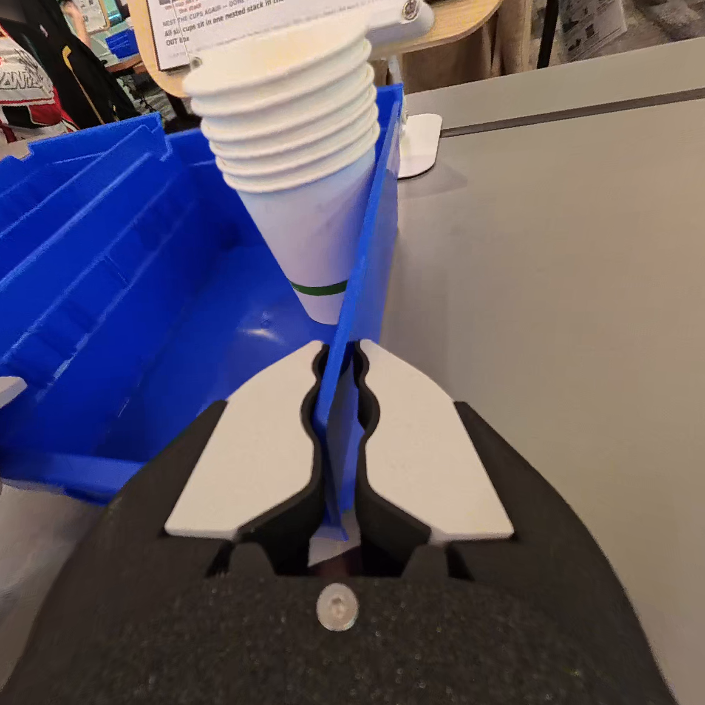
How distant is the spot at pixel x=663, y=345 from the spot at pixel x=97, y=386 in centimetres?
around 35.5 centimeters
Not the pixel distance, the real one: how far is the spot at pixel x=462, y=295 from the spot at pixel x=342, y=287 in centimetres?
around 9.1 centimeters
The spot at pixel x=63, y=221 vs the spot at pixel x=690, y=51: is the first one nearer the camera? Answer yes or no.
yes
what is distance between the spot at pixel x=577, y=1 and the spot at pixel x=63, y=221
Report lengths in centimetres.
around 240.3 centimeters
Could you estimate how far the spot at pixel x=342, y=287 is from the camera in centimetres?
around 22.9 centimeters
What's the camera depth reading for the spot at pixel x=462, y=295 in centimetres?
around 25.5 centimeters
